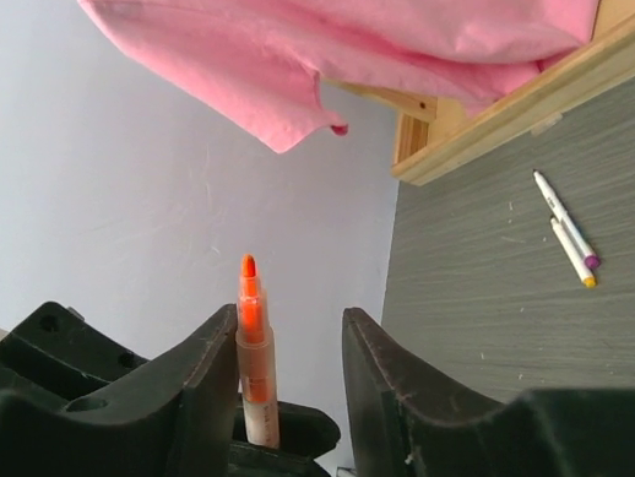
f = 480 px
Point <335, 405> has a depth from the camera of 737 millimetres.
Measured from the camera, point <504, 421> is 40 millimetres away.
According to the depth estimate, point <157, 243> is 677 millimetres from the camera.
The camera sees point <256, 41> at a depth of 431 millimetres.
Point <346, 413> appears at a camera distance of 742 millimetres.
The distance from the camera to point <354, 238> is 794 millimetres.
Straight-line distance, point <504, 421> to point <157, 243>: 681 millimetres.
